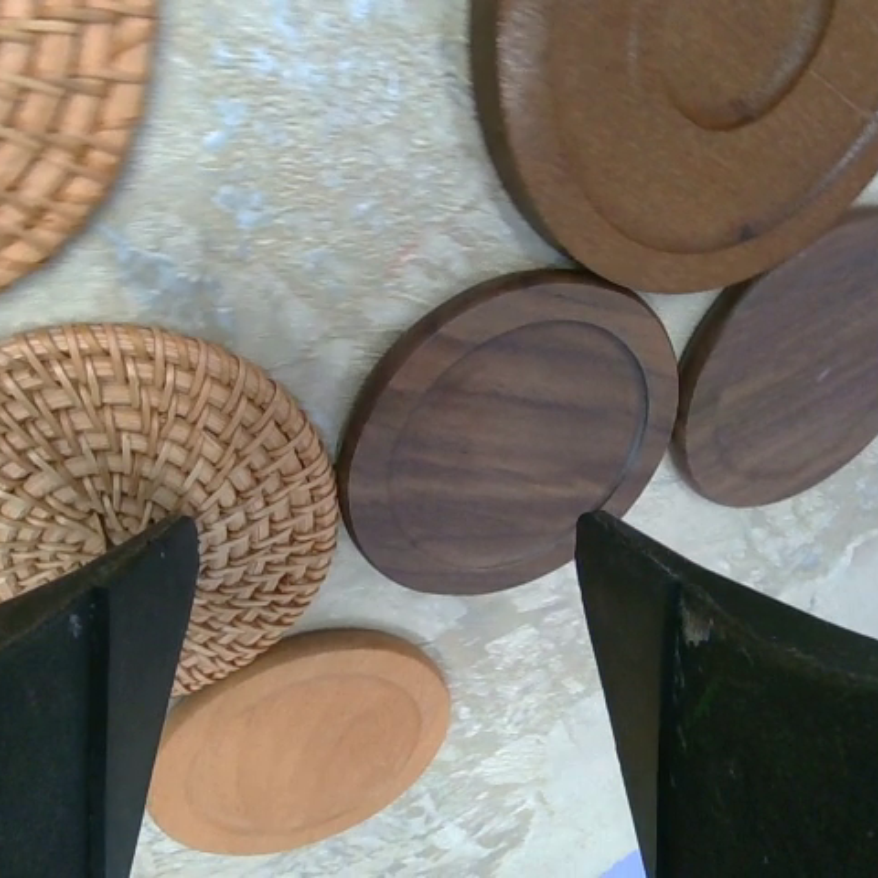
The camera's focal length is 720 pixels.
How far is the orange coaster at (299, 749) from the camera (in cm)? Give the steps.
Physical size ≈ 9.0 cm
Opposite edges: (161, 828), (433, 666)
Size in pixels = √((433 - 161)² + (828 - 666)²) = 317 px
Distance from the camera = focal length × physical size / size in pixels = 720 × 9.0 / 317 = 20.4 cm
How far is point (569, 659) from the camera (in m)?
0.24
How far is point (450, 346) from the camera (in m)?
0.15
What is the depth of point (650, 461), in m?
0.19
